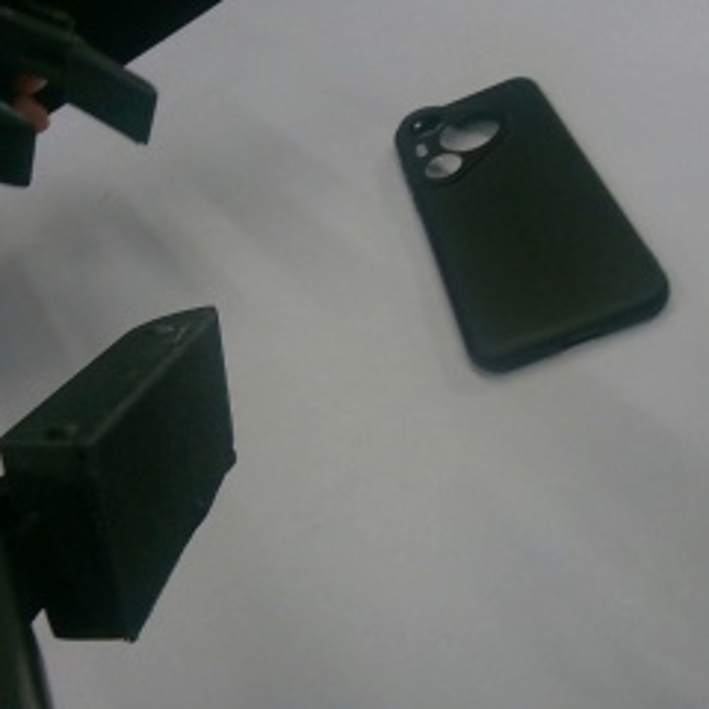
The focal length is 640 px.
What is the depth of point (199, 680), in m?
0.204
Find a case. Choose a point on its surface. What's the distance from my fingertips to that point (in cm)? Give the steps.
Where the fingertips would meet: at (486, 391), depth ≈ 11.2 cm
Case: at (536, 223), depth ≈ 26.4 cm
Forward = object depth - fingertip depth = 26.4 - 11.2 = 15.2 cm
Right of the fingertips ≈ 3.2 cm
Down from the fingertips ≈ -6.0 cm
Total distance = √(forward² + right² + down²) = √(15.2² + 3.2² + (-6.0)²) = 16.7 cm
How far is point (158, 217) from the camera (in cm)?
36.1
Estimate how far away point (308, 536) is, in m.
0.222
